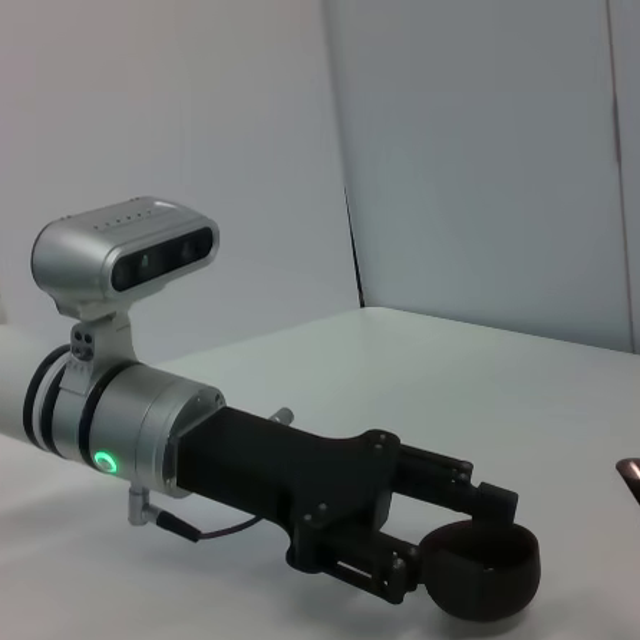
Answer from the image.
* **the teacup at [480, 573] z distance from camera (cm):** 35.0
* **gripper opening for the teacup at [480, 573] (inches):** 2.0
